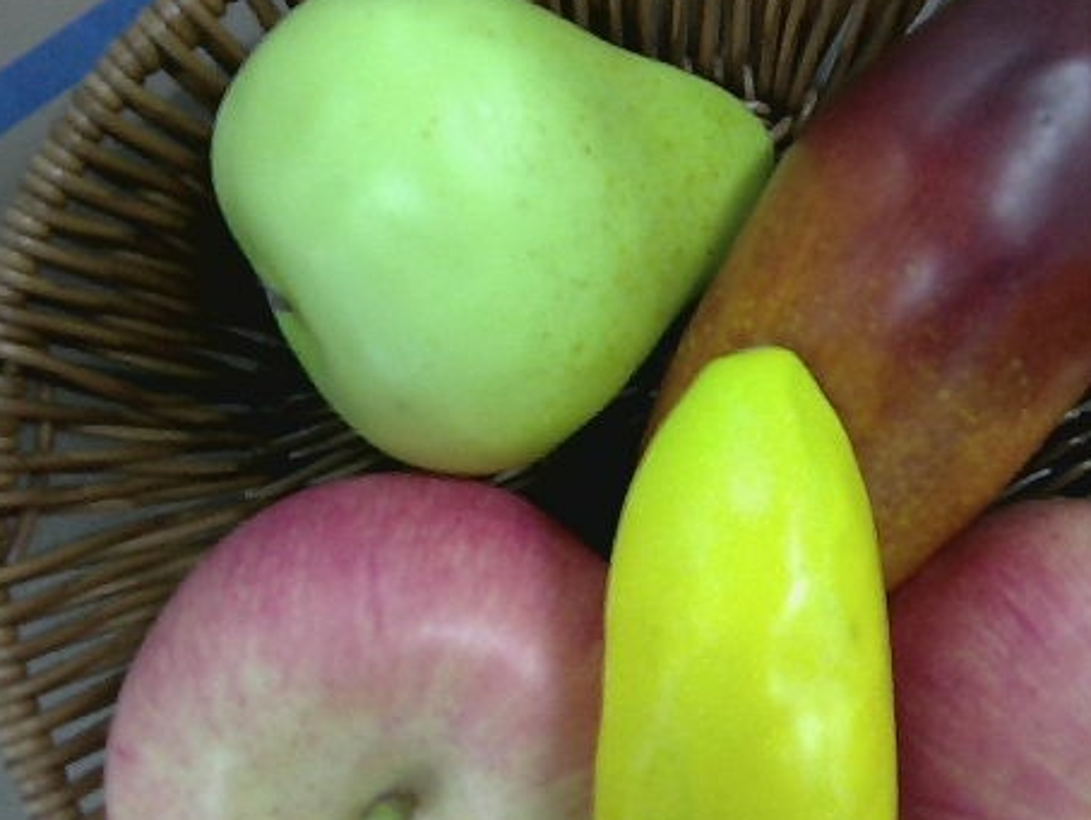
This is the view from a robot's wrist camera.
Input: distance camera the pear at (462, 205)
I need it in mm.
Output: 150 millimeters.
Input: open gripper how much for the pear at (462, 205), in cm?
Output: 7.1 centimeters.
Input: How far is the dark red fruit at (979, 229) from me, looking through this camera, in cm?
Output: 14.9 centimeters.
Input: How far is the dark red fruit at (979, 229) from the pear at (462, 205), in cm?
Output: 7.0 centimeters.
